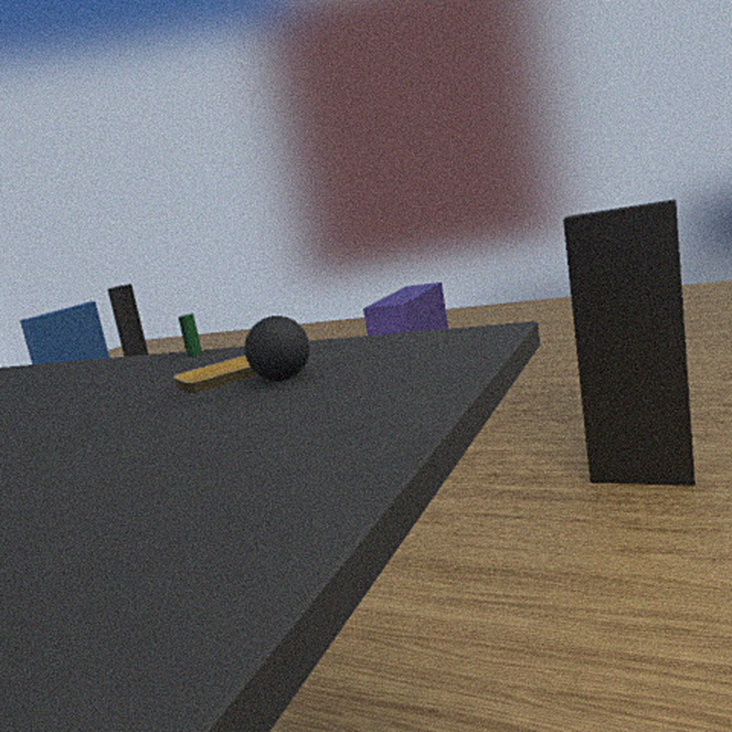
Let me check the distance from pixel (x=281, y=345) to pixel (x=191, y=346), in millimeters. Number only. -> 307
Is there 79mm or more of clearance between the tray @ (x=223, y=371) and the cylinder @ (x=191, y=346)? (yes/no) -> Yes
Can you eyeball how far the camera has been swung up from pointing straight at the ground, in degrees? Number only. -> 77
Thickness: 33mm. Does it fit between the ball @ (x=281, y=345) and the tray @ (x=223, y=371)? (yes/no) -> No
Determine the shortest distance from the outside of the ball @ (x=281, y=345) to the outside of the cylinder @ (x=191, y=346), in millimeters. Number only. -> 240
